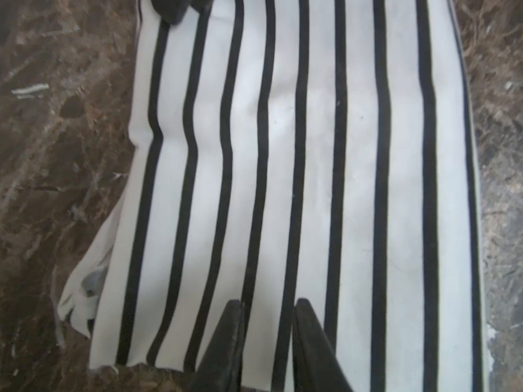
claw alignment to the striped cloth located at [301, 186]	right 15 millimeters, up 23 millimeters
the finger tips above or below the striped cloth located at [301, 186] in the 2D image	below
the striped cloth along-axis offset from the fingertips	43 millimeters
